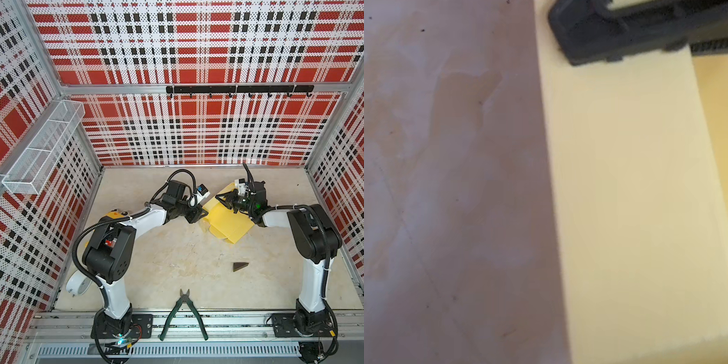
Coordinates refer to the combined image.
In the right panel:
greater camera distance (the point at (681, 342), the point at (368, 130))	the point at (368, 130)
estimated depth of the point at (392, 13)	27.9 centimetres
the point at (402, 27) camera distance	27.4 centimetres
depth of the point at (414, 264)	22.8 centimetres
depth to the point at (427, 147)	24.7 centimetres
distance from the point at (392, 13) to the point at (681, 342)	23.7 centimetres
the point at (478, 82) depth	25.5 centimetres
